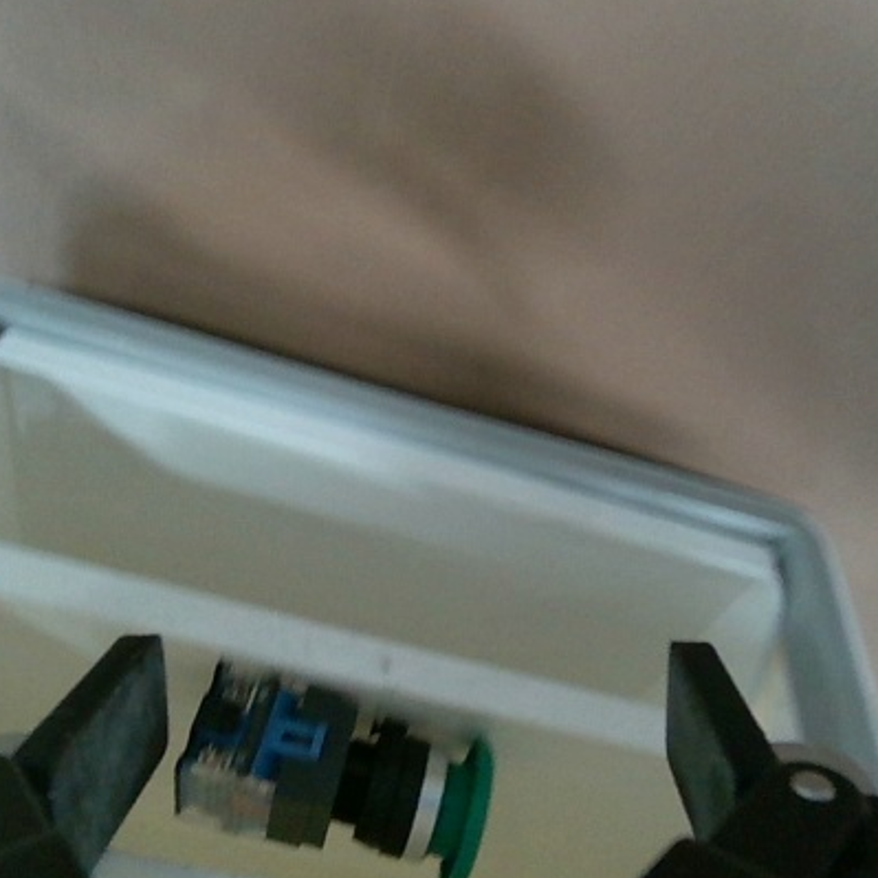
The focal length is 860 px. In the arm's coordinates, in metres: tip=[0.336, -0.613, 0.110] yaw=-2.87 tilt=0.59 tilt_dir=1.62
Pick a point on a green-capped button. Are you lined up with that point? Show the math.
Green-capped button: pixel (342, 786)
Going straight down, the gripper lands at: (486, 339)
Gap right in the image: about -0.026 m
Gap up in the image: about -0.070 m
Image right, in the arm's axes = (cos(yaw), sin(yaw)) = (cos(-2.87), sin(-2.87)) = (-0.963, -0.268)
Image up, in the arm's axes = (-sin(yaw), cos(yaw)) = (0.268, -0.963)
Move = gap right * image right + gap up * image up = -0.026 * (-0.963, -0.268) + (-0.070) * (0.268, -0.963) = (0.006, 0.074) m
Goal = tip + move = (0.336, -0.613) + (0.006, 0.074) = (0.342, -0.539) m
Length of the move = sqrt(0.006^2 + 0.074^2) = 0.074 m
Lined up (within 0.02 m)? 0.074 >= 0.02, so no
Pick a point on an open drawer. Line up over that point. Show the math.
Open drawer: pixel (419, 421)
Going straight down, the gripper lands at: (486, 339)
Gap right in the image: about -0.021 m
Gap up in the image: about -0.030 m
Image right, in the arm's axes = (cos(yaw), sin(yaw)) = (cos(-2.87), sin(-2.87)) = (-0.963, -0.268)
Image up, in the arm's axes = (-sin(yaw), cos(yaw)) = (0.268, -0.963)
Move = gap right * image right + gap up * image up = -0.021 * (-0.963, -0.268) + (-0.030) * (0.268, -0.963) = (0.012, 0.035) m
Goal = tip + move = (0.336, -0.613) + (0.012, 0.035) = (0.348, -0.578) m
Length of the move = sqrt(0.012^2 + 0.035^2) = 0.037 m
Already lined up (within 0.02 m)? 0.037 >= 0.02, so no
